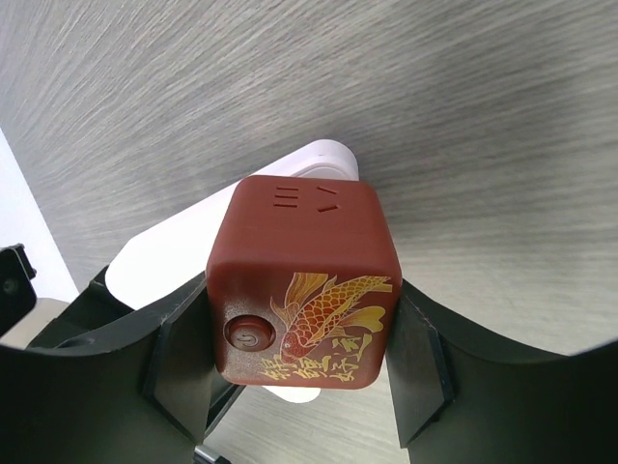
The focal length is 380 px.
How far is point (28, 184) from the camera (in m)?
0.592
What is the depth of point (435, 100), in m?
0.150
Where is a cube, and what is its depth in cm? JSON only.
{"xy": [303, 271], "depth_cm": 10.3}
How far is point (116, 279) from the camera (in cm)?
20.4
